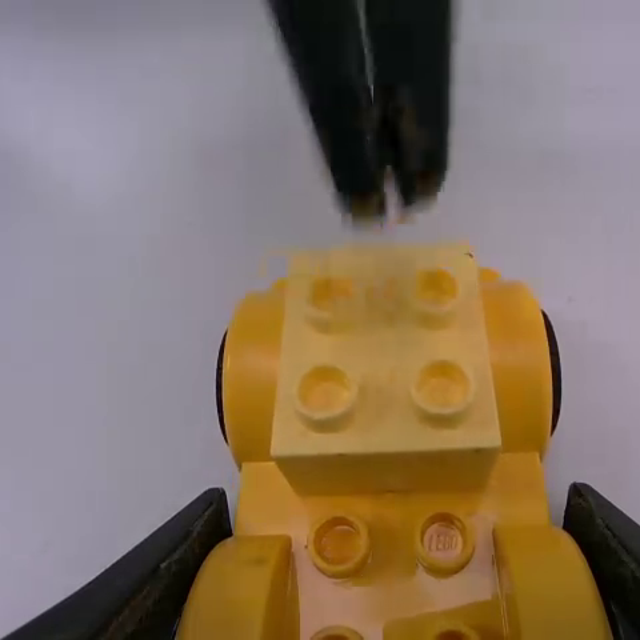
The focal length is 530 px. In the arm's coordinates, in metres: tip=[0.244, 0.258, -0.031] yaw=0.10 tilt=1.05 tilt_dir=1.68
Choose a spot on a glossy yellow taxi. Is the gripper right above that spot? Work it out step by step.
Glossy yellow taxi: at (384, 535)
Where the gripper would land: (400, 517)
Offset right in the image ≈ -0.002 m
Offset up in the image ≈ -0.006 m
Image right, in the arm's axes = (cos(yaw), sin(yaw)) = (cos(0.10), sin(0.10)) = (0.995, 0.100)
Image up, in the arm's axes = (-sin(yaw), cos(yaw)) = (-0.100, 0.995)
Move = offset right × image right + offset up × image up = -0.002 × (0.995, 0.100) + (-0.006) × (-0.100, 0.995) = (-0.001, -0.006) m
New position = tip + move = (0.244, 0.258) + (-0.001, -0.006) = (0.243, 0.252) m
Length of the move = √((-0.001)² + (-0.006)²) = 0.006 m
Lined up (within 0.02 m)? 0.006 < 0.02, so yes
